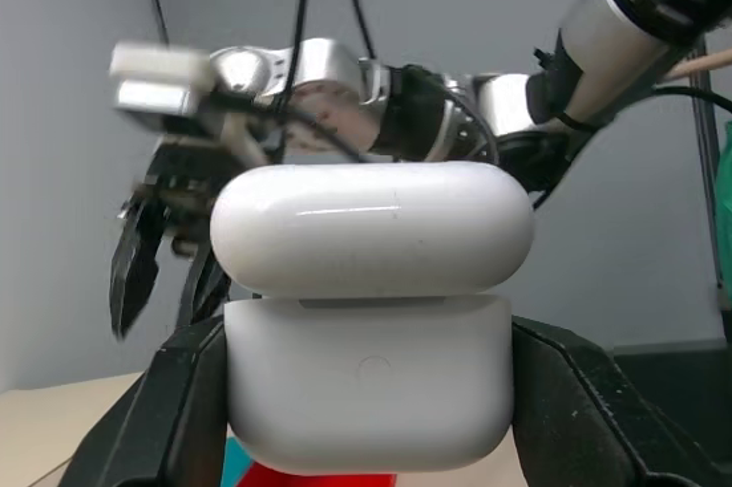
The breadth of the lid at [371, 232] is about 2 cm.
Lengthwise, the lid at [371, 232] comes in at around 5 cm.
